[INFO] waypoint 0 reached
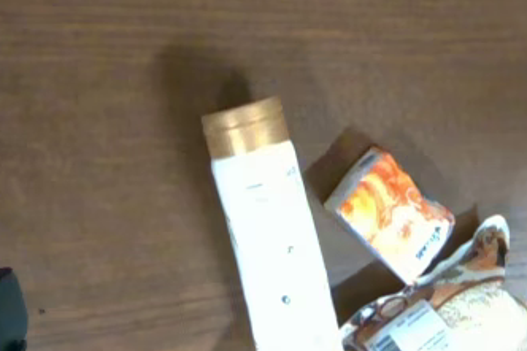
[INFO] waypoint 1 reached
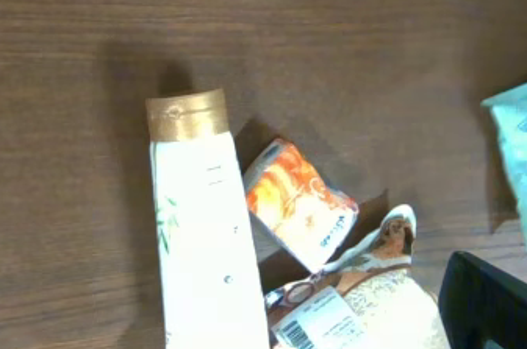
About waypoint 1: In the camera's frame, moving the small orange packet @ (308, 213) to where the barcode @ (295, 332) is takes 0.9cm left, 7.5cm down and 0.4cm back.
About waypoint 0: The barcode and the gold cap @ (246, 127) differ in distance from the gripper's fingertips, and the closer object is the gold cap.
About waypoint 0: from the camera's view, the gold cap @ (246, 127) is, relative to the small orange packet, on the left.
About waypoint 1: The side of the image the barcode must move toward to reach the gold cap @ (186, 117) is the left.
